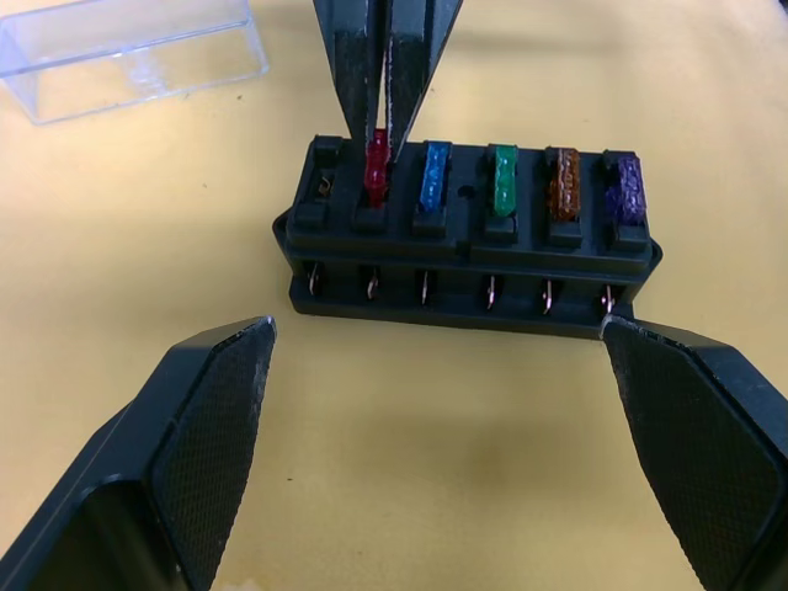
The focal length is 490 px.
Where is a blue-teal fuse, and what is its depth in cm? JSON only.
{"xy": [431, 197], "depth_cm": 12.2}
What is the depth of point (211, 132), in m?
0.186
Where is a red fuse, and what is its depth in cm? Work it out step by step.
Position in the image: (376, 184)
Opposite edges: (374, 207), (378, 130)
Apparent size = √((378 - 374)² + (207 - 130)²) = 77 px
Real size ≈ 1.9 cm
Depth = focal length · real size / apparent size = 490 · 1.9 / 77 = 12.1 cm
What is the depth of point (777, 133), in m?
0.170
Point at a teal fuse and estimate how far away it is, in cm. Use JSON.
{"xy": [505, 200], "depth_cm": 12.1}
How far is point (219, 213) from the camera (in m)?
0.165
